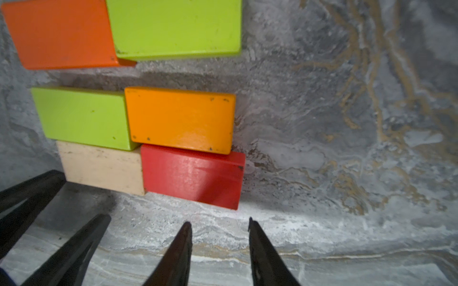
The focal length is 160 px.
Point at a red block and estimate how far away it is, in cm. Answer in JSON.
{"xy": [202, 177], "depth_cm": 8.9}
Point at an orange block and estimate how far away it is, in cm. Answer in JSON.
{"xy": [185, 119], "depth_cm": 8.1}
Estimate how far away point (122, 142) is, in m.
0.09
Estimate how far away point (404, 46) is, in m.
0.07
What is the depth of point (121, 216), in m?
0.13
